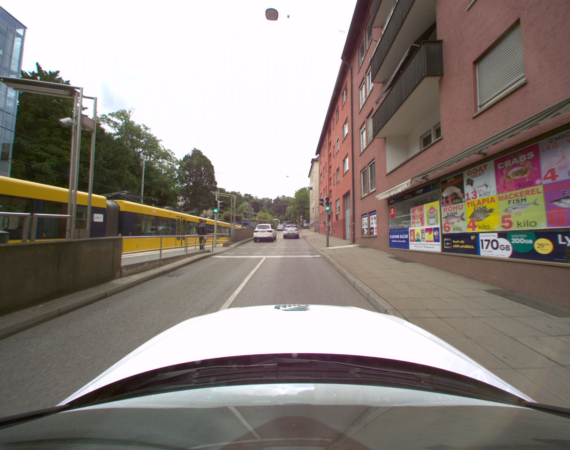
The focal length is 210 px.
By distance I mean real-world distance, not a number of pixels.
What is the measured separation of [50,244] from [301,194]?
58.7 metres

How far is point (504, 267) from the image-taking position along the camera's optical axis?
4345 mm

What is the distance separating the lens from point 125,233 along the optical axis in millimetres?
9831

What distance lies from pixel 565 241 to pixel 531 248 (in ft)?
1.57

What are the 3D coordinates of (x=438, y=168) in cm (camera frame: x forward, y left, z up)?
(564, -395, 144)

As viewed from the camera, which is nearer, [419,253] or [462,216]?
[462,216]

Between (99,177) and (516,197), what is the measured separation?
112ft

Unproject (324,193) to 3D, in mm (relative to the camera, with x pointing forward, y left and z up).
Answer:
(28535, -4717, 4037)

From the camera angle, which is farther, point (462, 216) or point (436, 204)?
point (436, 204)

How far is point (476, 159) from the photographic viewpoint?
197 inches

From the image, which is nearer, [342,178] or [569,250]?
[569,250]

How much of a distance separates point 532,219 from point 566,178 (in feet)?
2.64

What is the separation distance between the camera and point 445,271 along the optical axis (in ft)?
19.2

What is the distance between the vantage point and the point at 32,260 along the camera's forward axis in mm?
3679

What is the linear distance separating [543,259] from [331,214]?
18.8 m

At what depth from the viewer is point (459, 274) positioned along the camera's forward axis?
5.50 m

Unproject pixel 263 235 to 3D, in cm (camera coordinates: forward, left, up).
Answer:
(1838, 222, -99)

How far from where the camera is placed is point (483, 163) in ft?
16.0

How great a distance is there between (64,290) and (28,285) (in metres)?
0.63

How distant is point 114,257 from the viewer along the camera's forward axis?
5.42 meters

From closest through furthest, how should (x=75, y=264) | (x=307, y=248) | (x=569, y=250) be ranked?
1. (x=569, y=250)
2. (x=75, y=264)
3. (x=307, y=248)

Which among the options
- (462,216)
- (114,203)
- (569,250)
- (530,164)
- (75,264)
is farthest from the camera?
(114,203)

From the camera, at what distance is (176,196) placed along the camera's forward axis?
178 ft
